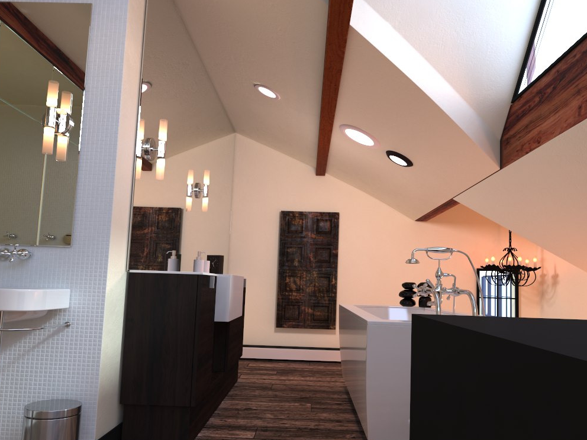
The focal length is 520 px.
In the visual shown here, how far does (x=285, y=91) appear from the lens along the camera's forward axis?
13.0 feet

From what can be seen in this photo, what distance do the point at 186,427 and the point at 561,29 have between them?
270cm

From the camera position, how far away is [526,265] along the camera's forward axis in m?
5.46

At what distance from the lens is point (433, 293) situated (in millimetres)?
2329

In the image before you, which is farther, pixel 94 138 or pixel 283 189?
pixel 283 189

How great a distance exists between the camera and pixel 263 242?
19.1 ft

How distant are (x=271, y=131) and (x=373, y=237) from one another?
162cm

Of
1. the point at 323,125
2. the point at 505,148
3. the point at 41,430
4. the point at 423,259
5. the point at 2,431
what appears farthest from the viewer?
the point at 423,259

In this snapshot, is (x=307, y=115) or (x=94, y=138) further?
(x=307, y=115)

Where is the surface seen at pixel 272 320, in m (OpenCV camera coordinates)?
(-0.23, 1.10, 5.71)

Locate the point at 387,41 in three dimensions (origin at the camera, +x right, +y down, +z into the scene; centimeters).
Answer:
(49, -93, 276)

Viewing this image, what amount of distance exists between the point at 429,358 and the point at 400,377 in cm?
187

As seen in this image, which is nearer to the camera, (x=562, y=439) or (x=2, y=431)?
(x=562, y=439)

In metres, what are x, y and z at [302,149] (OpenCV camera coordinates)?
(0.09, -0.72, 5.39)

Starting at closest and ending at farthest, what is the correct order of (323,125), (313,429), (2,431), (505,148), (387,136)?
1. (2,431)
2. (313,429)
3. (505,148)
4. (387,136)
5. (323,125)

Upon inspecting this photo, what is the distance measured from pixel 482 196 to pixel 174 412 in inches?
99.7

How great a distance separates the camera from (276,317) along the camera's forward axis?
18.7 feet

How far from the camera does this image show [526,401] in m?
0.31

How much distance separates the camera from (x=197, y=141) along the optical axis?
13.3 feet

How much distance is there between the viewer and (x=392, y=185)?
4.98 m

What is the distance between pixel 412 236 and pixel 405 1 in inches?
134

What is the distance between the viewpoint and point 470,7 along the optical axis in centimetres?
280

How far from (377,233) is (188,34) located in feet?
9.96
